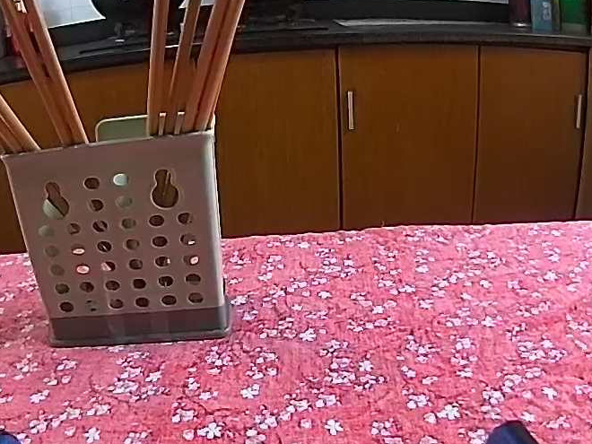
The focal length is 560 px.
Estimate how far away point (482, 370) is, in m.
0.318
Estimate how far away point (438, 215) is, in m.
1.615
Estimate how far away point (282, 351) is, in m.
0.355
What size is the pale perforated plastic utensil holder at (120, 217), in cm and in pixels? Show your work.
True size ≈ 15.5 cm
Opposite edges: (105, 121), (127, 343)
Size in pixels = √((127 - 105)² + (343 - 121)²) = 223 px
